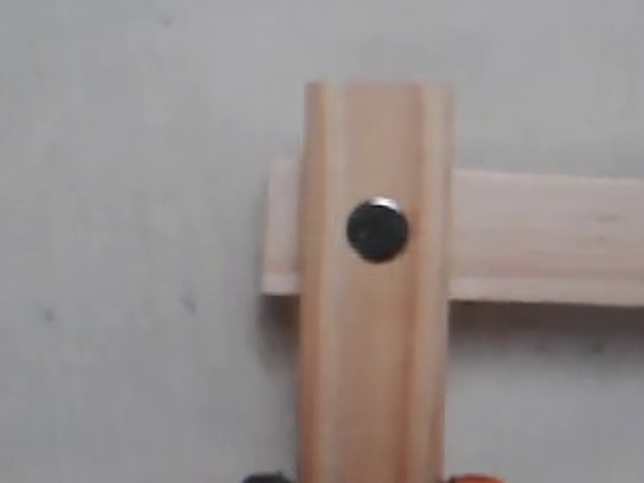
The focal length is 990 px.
Operator: Please verify whether the lens is less than 0.3 metres from the point at (532, 184). Answer yes or no.
Robot: Yes
Operator: What is the depth value of the point at (624, 310)?
Robot: About 0.151 metres
Operator: Give an estimate of the distance between the point at (518, 3) and the point at (365, 204).
Robot: About 0.054 metres
Operator: Quick sanity check: the point at (455, 222) more than 0.08 metres out from the camera? Answer yes or no.
Robot: Yes
Operator: At what distance from the camera does the point at (518, 3) appear?
Robot: About 0.146 metres
Operator: The point at (365, 204) and the point at (119, 49): which one is nearer to the camera?
Robot: The point at (365, 204)
Operator: Let me know the depth of the point at (280, 143).
Robot: About 0.143 metres
